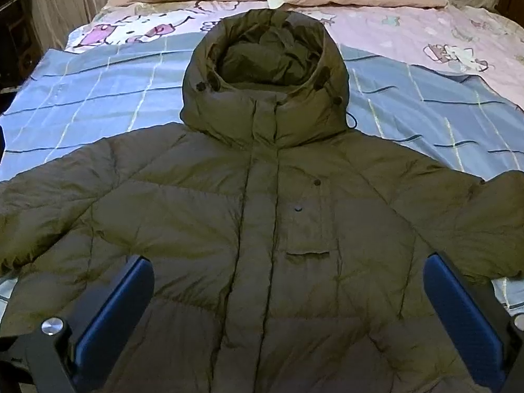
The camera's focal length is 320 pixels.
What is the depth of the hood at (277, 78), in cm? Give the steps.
Physical size ≈ 29.4 cm
Edges: (184, 75), (348, 81)
Size in pixels = sqrt((348 - 184)^2 + (81 - 75)^2) = 164 px
Distance from the camera = focal length * physical size / size in pixels = 320 * 29.4 / 164 = 57.4 cm
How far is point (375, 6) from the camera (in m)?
1.101
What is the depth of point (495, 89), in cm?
72.8
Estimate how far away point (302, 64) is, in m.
0.608
